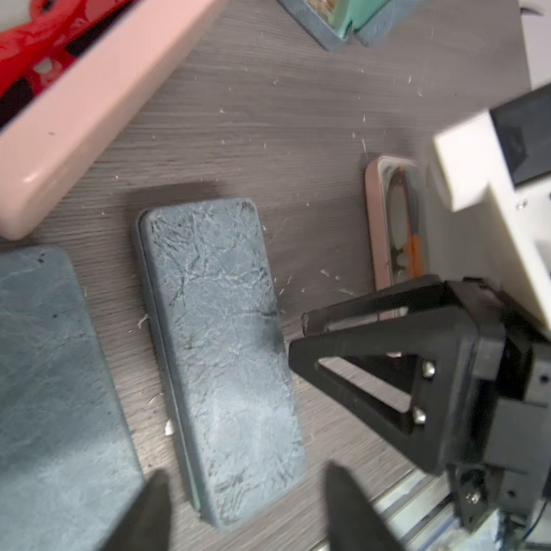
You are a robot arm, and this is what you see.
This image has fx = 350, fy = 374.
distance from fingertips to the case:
9cm
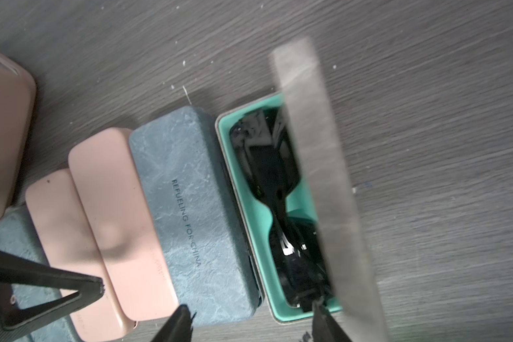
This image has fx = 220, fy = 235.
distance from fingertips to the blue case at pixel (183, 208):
10cm
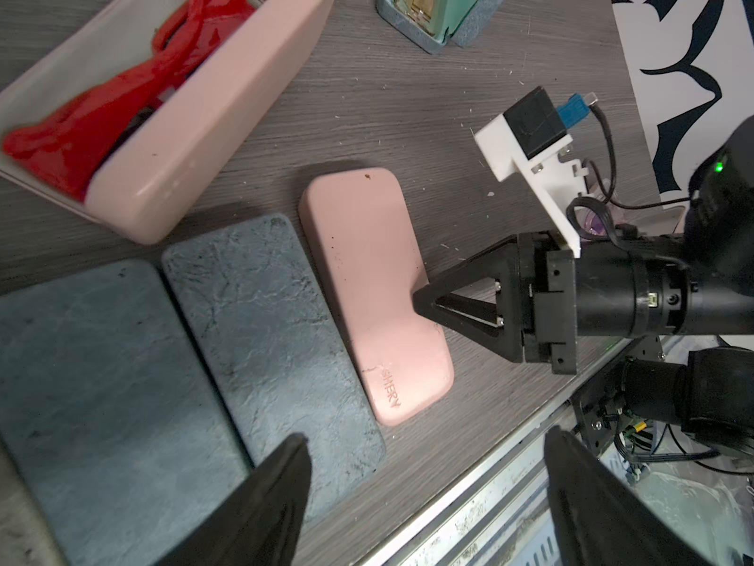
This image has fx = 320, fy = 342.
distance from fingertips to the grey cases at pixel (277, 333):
11cm
